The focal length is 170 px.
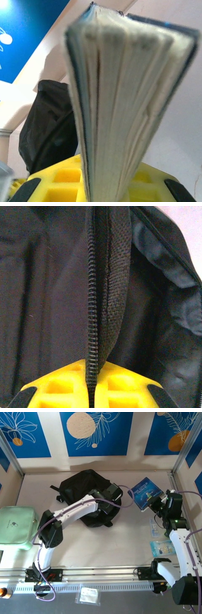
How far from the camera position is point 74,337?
21.5cm

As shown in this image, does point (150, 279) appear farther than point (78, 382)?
Yes

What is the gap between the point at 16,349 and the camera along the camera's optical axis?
0.228m

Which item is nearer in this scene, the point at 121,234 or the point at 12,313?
the point at 121,234

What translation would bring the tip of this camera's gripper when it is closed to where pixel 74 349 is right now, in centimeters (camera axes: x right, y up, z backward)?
(-3.0, -2.0, -12.1)

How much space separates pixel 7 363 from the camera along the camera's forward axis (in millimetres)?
230

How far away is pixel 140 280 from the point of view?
0.691ft

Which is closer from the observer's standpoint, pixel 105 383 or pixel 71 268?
pixel 105 383

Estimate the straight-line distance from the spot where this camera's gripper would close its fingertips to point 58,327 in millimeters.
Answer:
142

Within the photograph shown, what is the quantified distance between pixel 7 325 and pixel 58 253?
12.6 cm

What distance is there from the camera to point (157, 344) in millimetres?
209

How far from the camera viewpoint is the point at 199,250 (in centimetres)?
19.8

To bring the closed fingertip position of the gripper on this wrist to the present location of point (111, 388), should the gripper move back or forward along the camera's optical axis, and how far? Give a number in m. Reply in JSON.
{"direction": "back", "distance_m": 0.021}

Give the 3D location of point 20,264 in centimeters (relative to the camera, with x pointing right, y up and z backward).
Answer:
(-11.1, 5.9, -22.1)

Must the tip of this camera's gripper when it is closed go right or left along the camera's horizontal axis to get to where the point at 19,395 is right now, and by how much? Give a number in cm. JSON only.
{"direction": "left", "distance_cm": 2.4}

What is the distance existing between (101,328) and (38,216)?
21.8 cm

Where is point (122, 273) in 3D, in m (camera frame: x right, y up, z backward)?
(0.011, 0.016, -0.083)

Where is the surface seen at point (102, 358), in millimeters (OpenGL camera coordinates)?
(1, -25, -79)

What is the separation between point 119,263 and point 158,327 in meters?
0.150

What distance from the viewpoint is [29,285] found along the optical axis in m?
0.226

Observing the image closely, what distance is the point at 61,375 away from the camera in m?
0.071

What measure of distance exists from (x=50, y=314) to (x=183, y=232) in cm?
20.0

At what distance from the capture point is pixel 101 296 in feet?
0.265

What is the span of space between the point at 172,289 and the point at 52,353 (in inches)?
6.95
